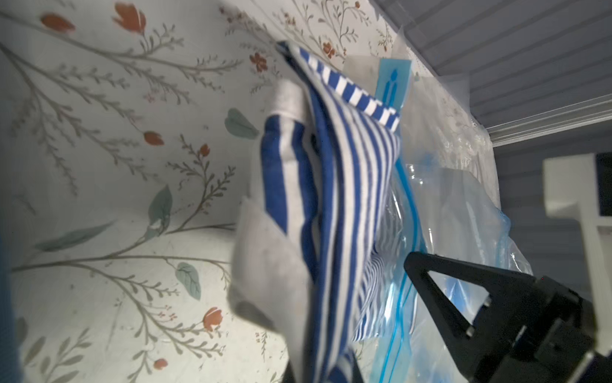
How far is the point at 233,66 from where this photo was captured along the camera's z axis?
18.3cm

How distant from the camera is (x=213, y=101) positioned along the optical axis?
170 mm

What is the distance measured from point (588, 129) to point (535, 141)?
3.44 inches

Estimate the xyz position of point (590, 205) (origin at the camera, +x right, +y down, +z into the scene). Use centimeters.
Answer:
(13.2, 0.6, 10.8)

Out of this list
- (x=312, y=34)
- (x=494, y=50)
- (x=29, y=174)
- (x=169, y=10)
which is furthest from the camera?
(x=494, y=50)

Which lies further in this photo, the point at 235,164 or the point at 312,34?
the point at 312,34

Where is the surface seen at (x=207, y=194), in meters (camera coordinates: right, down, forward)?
(-0.062, 0.002, 0.161)

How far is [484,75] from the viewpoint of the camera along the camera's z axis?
18.38 inches

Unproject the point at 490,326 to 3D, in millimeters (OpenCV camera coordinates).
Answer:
(102, 70, 132)

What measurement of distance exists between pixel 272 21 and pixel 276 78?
0.046 meters

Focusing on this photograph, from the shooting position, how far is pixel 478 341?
13.5cm

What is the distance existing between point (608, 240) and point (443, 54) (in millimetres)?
427

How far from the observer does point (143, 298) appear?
0.134 m

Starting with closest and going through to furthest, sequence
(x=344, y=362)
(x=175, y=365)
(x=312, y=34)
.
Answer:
(x=344, y=362) → (x=175, y=365) → (x=312, y=34)

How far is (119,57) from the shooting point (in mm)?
141

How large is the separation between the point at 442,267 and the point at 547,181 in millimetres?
78

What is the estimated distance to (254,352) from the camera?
0.167 m

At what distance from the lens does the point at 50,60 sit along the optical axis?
0.124 metres

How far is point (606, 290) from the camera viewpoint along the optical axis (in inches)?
4.04

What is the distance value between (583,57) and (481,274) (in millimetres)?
513

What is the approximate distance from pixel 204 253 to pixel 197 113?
8.3cm

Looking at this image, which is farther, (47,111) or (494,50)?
(494,50)
